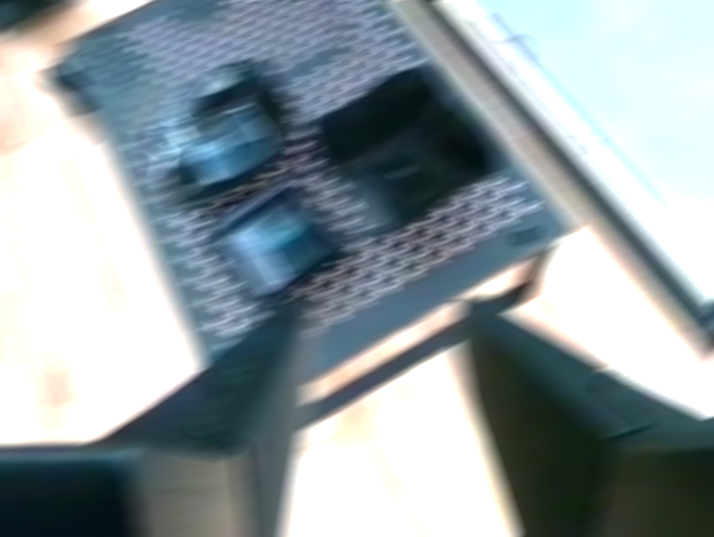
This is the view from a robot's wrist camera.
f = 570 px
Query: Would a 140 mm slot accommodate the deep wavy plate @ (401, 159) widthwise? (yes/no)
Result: Yes
